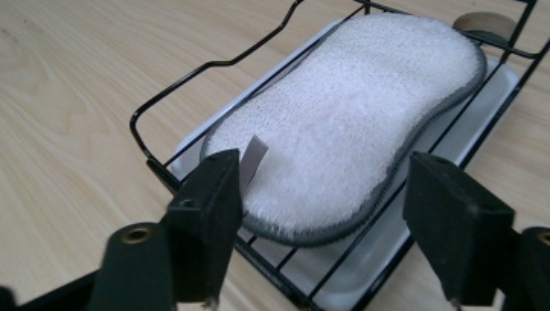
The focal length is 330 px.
Query: Am I right that the small round disc at (483, 25) is closer to the camera than the white sponge at (357, 112), or not? Return a boolean.
Result: False
Query: what is distance of the spot at (351, 136) to the camera
A rough figure will do. Spell it out.
Result: Six inches.
Query: Say the depth of the spot at (457, 142). A rough figure will do. Spell it out.
Result: Seven inches.
Query: Need depth of the spot at (9, 5) from the camera. A rough figure will do. Spell it out.
Result: Seventeen inches.
Query: Nearer to camera: the spot at (473, 118), or the spot at (392, 285)?
Result: The spot at (392, 285).
Query: Say which is nearer to the lens: the spot at (334, 180) or the spot at (57, 195).
Result: The spot at (334, 180).
